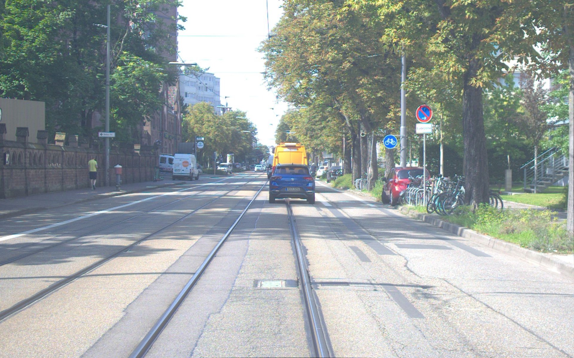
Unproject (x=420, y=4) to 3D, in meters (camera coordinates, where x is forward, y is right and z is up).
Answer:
(27.40, 3.63, 4.55)

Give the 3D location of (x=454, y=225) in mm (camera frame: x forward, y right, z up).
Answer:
(26607, 4405, -1286)

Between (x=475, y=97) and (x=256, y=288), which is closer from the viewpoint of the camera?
(x=256, y=288)

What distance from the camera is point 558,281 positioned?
14.6 metres

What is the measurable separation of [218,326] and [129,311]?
1.31m

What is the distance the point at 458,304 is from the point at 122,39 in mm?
61158

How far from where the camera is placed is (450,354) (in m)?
8.36

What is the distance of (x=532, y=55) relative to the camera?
81.8ft

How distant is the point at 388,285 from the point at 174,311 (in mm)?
3613

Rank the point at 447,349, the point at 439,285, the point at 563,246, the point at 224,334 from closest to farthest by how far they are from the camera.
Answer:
the point at 447,349
the point at 224,334
the point at 439,285
the point at 563,246

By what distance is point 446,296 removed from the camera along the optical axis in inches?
482

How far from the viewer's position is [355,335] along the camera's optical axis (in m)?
9.13

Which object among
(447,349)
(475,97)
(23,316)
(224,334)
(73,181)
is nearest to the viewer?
(447,349)

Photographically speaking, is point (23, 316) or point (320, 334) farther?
point (23, 316)

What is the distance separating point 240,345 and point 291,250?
9.67m

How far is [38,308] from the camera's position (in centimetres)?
1090

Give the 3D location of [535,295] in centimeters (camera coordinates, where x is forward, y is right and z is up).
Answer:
(1271, 310, -148)

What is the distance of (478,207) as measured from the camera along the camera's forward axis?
961 inches

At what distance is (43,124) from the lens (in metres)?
52.8

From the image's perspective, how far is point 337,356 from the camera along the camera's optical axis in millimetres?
8318

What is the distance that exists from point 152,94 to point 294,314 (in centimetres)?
5813

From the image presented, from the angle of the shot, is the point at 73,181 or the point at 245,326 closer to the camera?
the point at 245,326

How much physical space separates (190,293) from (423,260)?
5.67 m
